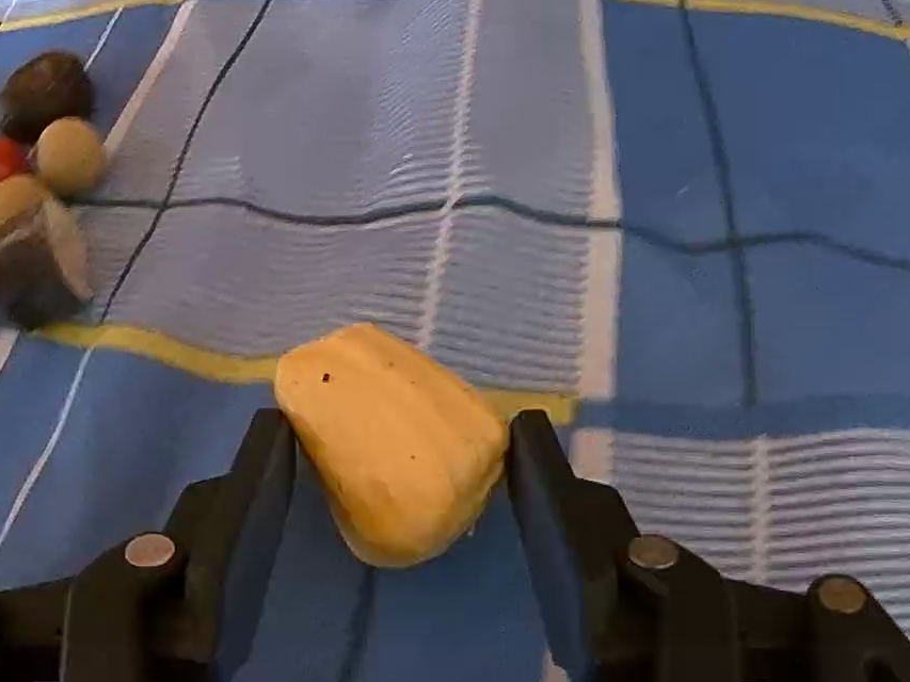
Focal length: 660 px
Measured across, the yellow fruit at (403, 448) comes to 3 centimeters.
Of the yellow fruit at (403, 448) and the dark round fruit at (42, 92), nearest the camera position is the yellow fruit.
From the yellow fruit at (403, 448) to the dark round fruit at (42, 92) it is 20 centimeters.
